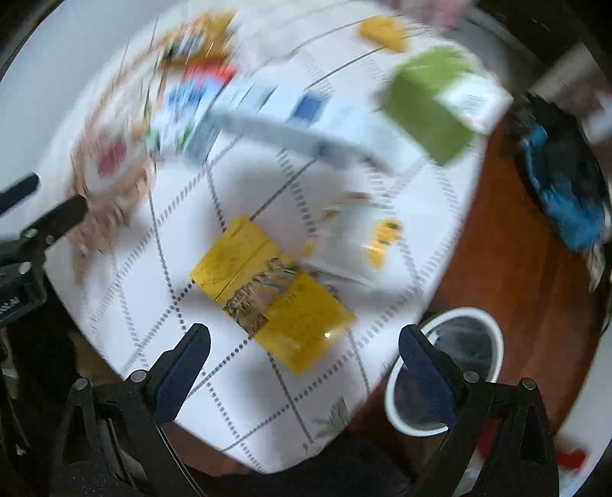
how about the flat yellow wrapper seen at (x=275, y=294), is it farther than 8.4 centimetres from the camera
Yes
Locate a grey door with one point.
I can't answer that: there isn't a grey door in the photo.
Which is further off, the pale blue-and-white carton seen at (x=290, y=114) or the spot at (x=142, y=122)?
I'd go with the spot at (x=142, y=122).
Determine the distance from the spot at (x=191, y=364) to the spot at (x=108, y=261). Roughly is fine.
Estimated: 17 centimetres.
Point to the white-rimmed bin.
(x=493, y=344)
